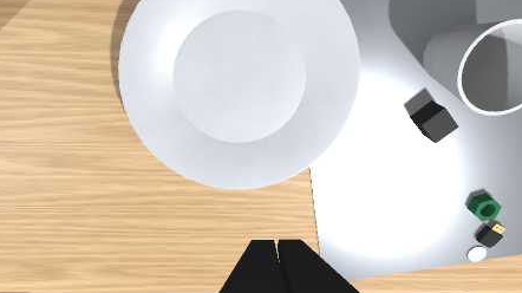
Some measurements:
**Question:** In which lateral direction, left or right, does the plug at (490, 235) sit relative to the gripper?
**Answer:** right

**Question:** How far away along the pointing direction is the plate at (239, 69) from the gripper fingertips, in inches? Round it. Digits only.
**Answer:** 11

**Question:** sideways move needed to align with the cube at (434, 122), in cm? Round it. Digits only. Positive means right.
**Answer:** +18

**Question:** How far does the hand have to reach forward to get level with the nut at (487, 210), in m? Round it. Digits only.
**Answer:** 0.28

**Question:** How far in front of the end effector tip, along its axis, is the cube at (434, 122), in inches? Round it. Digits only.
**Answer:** 10

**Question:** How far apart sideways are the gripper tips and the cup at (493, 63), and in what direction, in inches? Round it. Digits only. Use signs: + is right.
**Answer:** +9

